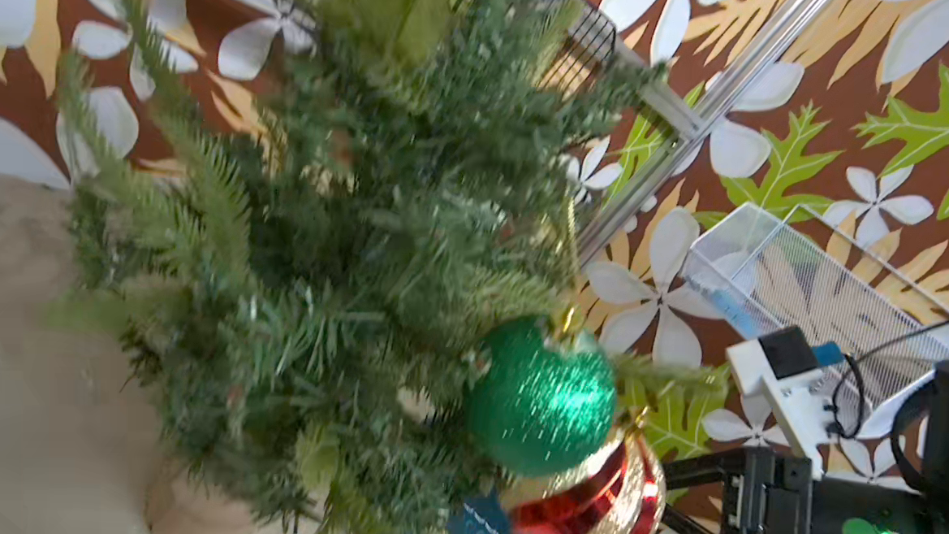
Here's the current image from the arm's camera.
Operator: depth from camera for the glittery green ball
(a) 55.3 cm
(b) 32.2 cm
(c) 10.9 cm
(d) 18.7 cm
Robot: d
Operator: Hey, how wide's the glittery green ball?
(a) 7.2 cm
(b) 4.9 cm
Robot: b
